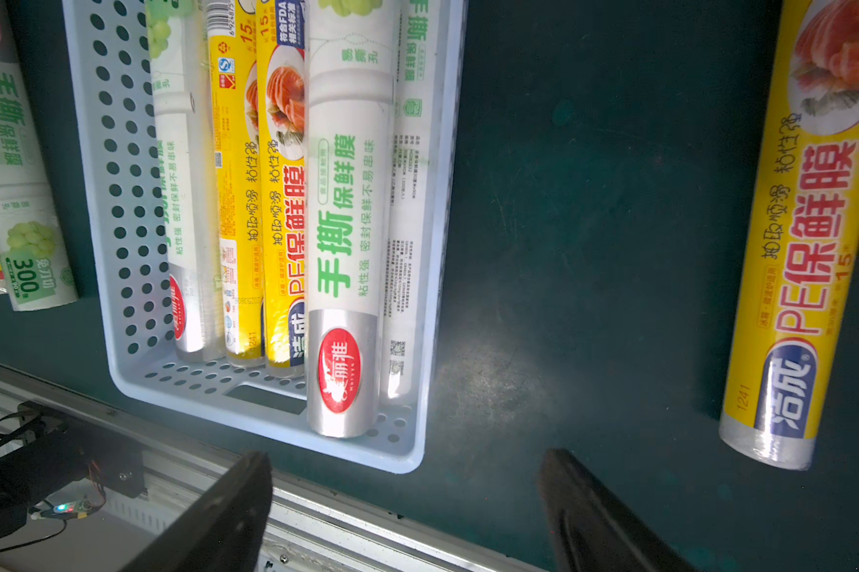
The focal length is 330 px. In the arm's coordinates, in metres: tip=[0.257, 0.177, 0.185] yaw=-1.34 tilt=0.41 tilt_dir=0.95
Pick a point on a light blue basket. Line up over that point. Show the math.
Light blue basket: at (240, 398)
Where the gripper would land: (467, 320)
Offset right in the picture ~ -0.164 m
Offset up in the picture ~ -0.055 m
Picture right, in the arm's axes = (cos(yaw), sin(yaw)) = (cos(-1.34), sin(-1.34)) = (0.229, -0.973)
Picture up, in the arm's axes = (-sin(yaw), cos(yaw)) = (0.973, 0.229)
Move = offset right * picture right + offset up * picture up = -0.164 * (0.229, -0.973) + (-0.055) * (0.973, 0.229) = (-0.091, 0.147) m
New position = tip + move = (0.257, 0.177) + (-0.091, 0.147) = (0.166, 0.324) m
Distance to move = sqrt((-0.091)**2 + 0.147**2) = 0.173 m
Lined up to begin with (within 0.02 m)? 0.173 >= 0.02, so no
